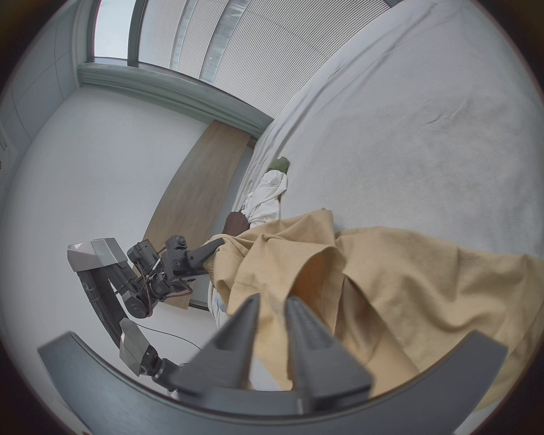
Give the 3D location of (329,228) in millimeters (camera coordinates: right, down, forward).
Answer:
(65, 11, 159)

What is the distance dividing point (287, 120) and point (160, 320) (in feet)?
4.505

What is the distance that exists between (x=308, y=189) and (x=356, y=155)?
0.122 metres

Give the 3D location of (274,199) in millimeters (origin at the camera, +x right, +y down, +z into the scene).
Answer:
(9, -53, 409)

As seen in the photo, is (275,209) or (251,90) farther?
(251,90)

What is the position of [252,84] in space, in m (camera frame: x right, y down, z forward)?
(-0.151, -1.074, 0.926)

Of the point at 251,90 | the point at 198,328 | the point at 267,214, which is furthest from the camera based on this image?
the point at 251,90

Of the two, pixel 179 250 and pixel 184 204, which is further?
pixel 184 204

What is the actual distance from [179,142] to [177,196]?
1.778 feet

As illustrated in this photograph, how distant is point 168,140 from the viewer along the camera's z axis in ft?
3.226

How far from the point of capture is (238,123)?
1.169 meters

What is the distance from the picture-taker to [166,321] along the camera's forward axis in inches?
26.25

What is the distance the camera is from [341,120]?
0.924 feet

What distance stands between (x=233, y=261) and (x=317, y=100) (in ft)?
1.947

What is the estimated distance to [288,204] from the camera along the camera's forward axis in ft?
1.213

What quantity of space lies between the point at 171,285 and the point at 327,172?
1.197 ft

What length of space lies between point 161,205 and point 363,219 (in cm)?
105.3

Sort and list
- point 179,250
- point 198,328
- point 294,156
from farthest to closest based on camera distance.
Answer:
point 198,328 > point 294,156 > point 179,250

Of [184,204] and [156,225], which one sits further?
[184,204]

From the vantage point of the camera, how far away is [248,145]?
4.455 ft

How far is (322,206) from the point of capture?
0.259 meters

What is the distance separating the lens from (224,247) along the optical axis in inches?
8.54

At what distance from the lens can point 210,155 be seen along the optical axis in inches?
41.94
